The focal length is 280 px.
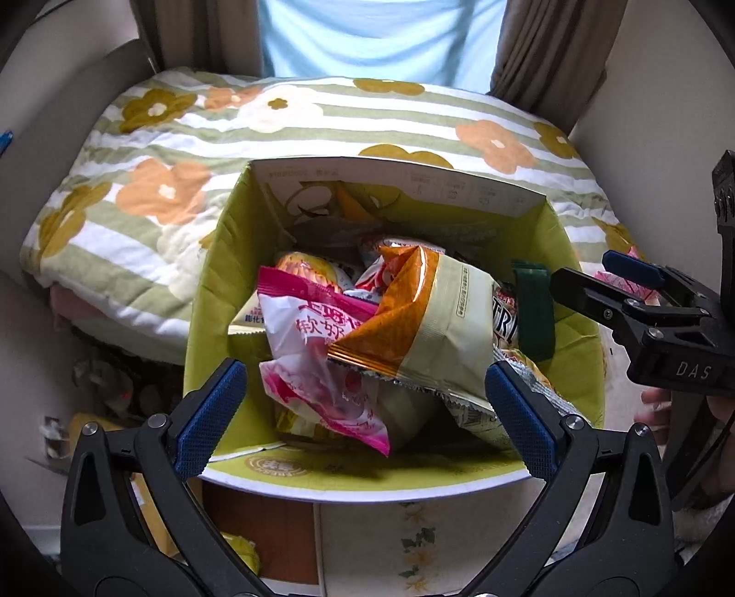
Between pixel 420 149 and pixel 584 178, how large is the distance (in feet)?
2.135

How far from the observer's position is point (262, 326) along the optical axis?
19.5 cm

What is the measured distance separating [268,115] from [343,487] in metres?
0.889

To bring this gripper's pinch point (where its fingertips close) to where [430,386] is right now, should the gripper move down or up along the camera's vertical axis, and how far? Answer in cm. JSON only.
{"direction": "down", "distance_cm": 2.3}

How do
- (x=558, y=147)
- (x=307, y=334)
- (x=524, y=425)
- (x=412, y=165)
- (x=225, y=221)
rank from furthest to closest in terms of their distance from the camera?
(x=558, y=147)
(x=412, y=165)
(x=225, y=221)
(x=307, y=334)
(x=524, y=425)

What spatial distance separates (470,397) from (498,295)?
11.9 cm

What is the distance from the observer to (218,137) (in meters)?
0.640

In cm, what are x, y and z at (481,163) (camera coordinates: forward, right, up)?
(71.6, 32.9, 34.2)

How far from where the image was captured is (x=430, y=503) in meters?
0.208

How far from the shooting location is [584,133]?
0.893 meters

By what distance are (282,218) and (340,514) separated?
30.2cm

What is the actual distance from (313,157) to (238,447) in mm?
239

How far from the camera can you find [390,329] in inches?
5.86

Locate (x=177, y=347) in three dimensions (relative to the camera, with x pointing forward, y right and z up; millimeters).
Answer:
(431, -354, -123)

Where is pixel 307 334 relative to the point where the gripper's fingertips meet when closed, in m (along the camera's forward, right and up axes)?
(0.022, -0.033, 0.006)

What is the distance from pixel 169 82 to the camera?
0.644 metres

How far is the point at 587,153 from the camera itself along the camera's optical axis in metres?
0.902

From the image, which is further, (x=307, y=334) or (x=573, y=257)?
(x=573, y=257)

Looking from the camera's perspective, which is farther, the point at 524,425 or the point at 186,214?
the point at 186,214

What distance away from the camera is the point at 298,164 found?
0.748ft

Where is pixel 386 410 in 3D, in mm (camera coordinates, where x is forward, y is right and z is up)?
(187, 14, -91)

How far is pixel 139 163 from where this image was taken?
490 mm

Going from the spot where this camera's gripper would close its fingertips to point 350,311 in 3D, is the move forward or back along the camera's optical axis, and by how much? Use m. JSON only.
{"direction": "forward", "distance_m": 0.054}

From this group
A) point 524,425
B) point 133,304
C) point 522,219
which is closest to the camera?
point 524,425

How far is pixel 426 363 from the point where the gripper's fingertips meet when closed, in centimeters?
3.7

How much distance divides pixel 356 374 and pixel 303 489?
7.7 cm

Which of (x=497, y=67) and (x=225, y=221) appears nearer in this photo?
(x=225, y=221)
